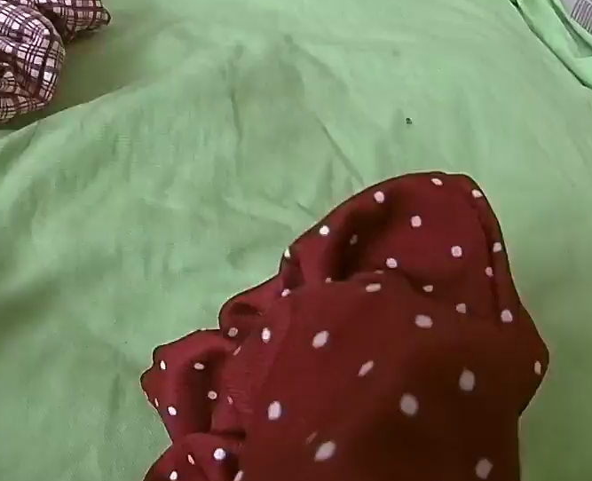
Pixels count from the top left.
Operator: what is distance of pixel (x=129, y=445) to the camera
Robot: About 96 millimeters from the camera.
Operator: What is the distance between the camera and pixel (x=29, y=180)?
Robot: About 132 millimeters.
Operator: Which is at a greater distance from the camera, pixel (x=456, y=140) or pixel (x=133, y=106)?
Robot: Pixel (x=456, y=140) sits farther back.
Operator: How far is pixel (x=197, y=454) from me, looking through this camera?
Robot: Close to 78 millimeters.
